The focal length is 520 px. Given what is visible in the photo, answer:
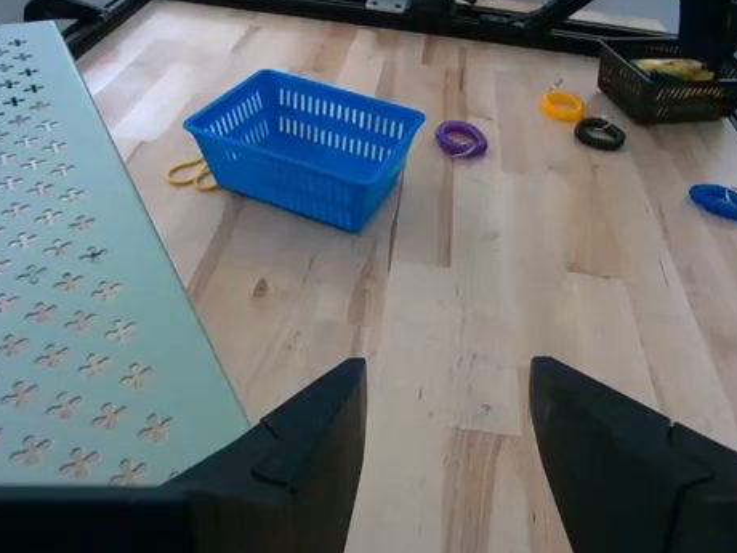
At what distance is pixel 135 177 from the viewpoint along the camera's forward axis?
425 mm

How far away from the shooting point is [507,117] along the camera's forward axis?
53.0 cm

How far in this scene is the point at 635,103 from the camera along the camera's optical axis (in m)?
0.53

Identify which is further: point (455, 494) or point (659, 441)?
point (455, 494)

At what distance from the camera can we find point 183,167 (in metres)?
0.44

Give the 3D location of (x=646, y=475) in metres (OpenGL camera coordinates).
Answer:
(0.035, -0.025, -0.063)

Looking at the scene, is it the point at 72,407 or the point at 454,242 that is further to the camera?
the point at 454,242

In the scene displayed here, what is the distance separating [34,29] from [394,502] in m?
0.28

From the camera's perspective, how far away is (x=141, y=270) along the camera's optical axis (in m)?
0.15

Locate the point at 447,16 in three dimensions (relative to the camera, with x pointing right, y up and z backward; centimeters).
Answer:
(10.2, 33.1, -65.8)

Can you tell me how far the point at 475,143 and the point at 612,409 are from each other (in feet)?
1.45

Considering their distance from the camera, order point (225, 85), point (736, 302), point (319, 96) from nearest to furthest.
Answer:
point (736, 302) < point (319, 96) < point (225, 85)

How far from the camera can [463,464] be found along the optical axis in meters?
0.27

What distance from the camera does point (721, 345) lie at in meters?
0.33

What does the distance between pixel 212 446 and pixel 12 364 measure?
5.3 centimetres

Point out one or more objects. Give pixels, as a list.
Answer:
- tan rubber band (189, 172)

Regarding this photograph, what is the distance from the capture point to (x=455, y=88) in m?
0.57
